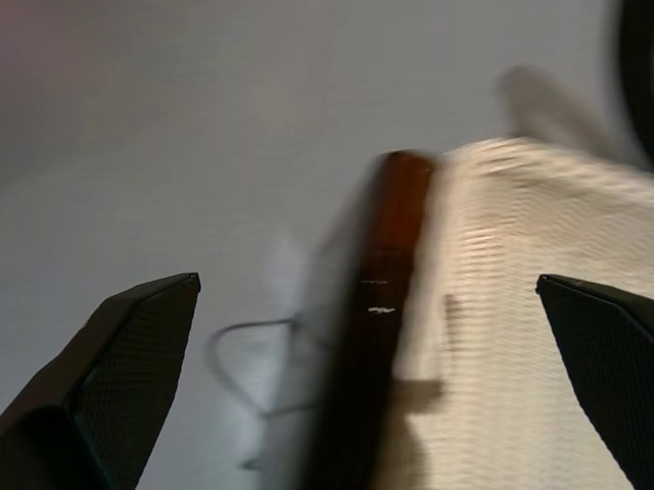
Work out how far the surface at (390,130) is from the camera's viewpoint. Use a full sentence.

In this image, the depth of the surface at (390,130) is roughly 683 mm.

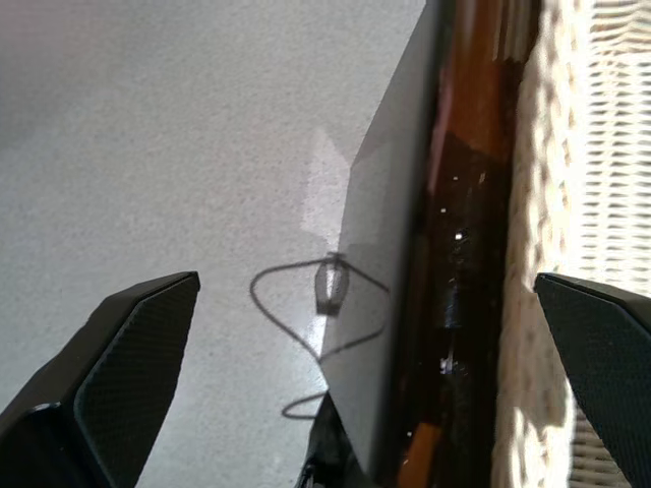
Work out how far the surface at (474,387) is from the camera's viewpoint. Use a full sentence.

In this image, the depth of the surface at (474,387) is roughly 164 mm.

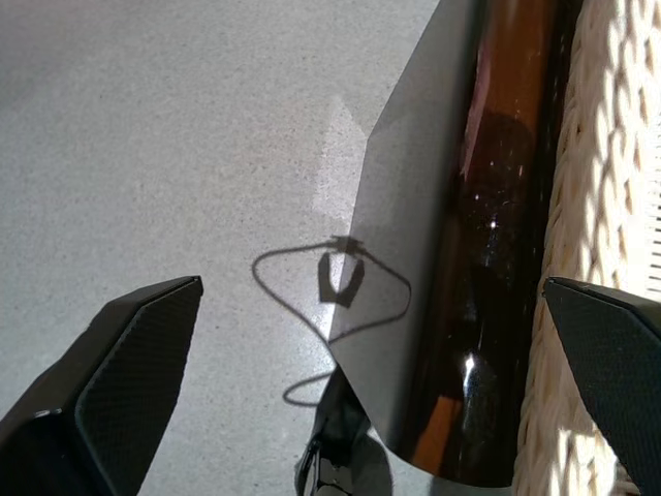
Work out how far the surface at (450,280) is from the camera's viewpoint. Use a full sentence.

In this image, the depth of the surface at (450,280) is roughly 171 mm.

